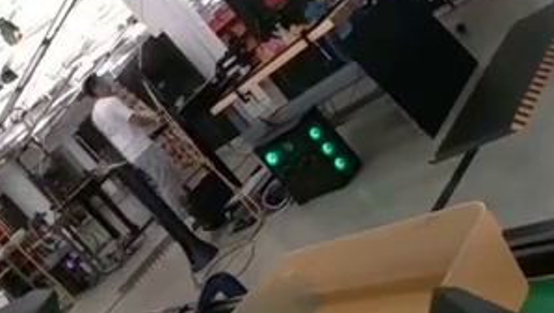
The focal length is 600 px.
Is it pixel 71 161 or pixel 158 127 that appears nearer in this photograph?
pixel 158 127

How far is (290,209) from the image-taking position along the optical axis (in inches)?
157.88

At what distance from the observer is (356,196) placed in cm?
345.1

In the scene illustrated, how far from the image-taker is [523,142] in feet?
8.824

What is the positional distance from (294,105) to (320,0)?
0.595 m

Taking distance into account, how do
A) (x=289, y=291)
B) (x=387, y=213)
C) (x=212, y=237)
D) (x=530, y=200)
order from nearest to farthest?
(x=289, y=291) → (x=530, y=200) → (x=387, y=213) → (x=212, y=237)

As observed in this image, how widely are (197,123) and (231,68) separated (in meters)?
0.642

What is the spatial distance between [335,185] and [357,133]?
0.682 m

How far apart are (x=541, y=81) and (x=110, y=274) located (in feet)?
11.954

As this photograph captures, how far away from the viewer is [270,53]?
144.58 inches

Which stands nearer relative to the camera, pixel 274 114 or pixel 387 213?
pixel 387 213

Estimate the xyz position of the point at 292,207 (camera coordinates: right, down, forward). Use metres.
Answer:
(0.091, 0.337, 4.024)

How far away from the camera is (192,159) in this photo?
446.8cm

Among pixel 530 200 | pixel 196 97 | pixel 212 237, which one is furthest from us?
pixel 212 237

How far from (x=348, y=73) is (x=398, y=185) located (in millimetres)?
705

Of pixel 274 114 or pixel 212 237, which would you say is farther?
pixel 212 237

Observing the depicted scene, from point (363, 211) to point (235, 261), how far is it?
42.50 inches

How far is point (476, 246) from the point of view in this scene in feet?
1.333

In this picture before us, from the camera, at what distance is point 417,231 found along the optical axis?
0.483 metres

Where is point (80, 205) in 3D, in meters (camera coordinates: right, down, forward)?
(-1.684, 0.416, 5.043)

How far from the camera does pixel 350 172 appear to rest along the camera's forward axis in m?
3.701

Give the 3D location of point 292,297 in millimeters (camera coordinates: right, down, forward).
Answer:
(15, 141, 612)

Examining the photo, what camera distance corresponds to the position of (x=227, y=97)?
365.1 cm
